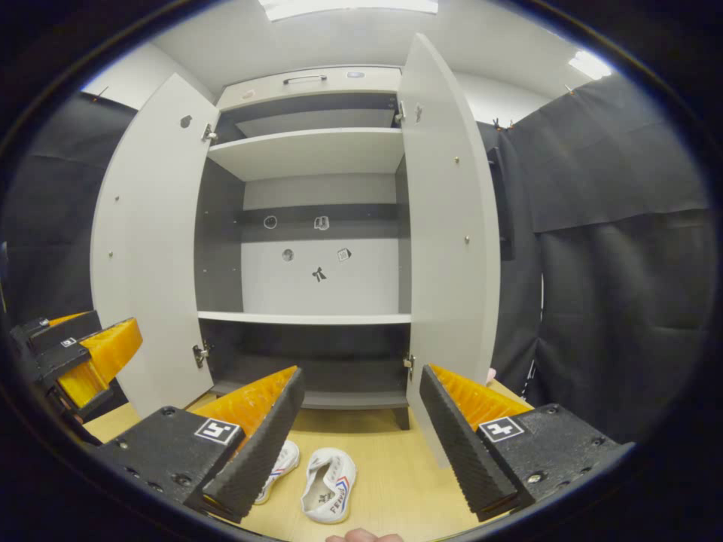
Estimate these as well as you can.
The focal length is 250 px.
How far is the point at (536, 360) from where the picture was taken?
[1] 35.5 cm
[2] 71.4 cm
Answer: [2] 71.4 cm
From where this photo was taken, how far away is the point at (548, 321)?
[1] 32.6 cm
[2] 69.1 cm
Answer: [2] 69.1 cm
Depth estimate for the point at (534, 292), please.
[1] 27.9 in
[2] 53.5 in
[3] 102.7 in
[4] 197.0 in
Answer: [1] 27.9 in
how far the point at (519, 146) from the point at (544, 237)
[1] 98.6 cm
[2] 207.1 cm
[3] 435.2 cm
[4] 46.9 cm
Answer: [4] 46.9 cm
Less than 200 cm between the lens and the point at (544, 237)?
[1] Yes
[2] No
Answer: [1] Yes
